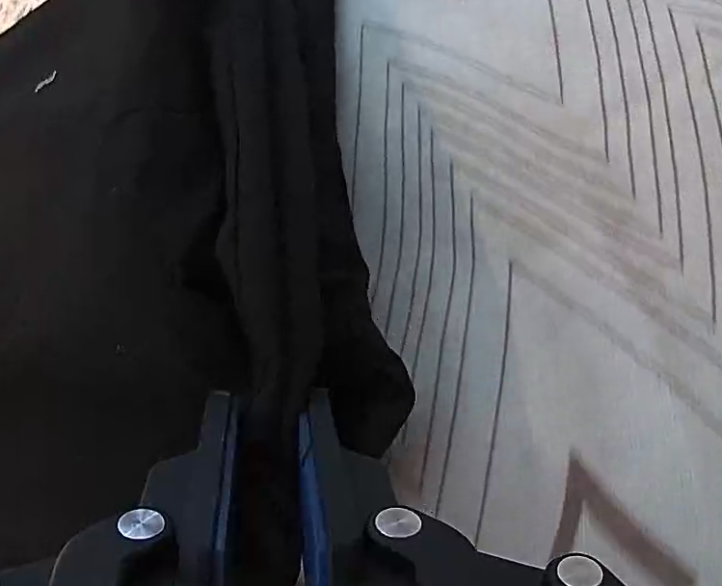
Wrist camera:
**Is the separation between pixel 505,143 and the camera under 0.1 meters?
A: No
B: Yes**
A

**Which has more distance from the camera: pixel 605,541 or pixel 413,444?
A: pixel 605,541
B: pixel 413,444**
B

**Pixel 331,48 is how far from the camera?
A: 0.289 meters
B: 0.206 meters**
B

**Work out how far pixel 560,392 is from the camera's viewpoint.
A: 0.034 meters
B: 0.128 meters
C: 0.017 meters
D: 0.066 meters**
B

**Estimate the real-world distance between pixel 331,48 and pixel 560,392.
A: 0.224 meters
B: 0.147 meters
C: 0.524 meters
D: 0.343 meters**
B

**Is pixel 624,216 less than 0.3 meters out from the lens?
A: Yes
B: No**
A

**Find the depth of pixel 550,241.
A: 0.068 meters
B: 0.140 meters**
B

